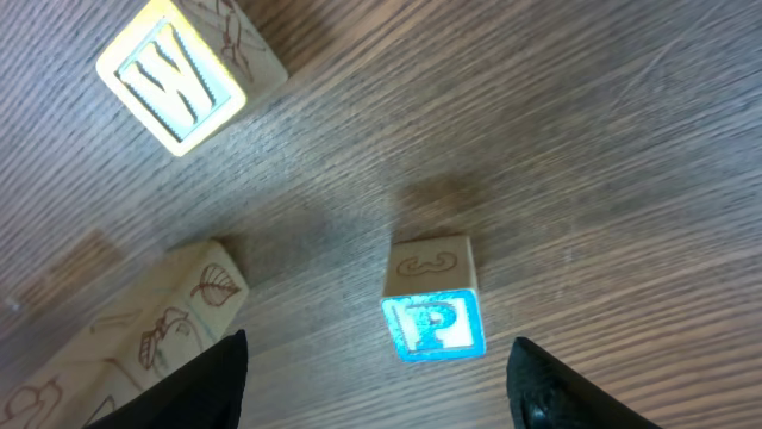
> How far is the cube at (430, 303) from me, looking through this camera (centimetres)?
12
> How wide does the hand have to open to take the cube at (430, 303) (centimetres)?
3
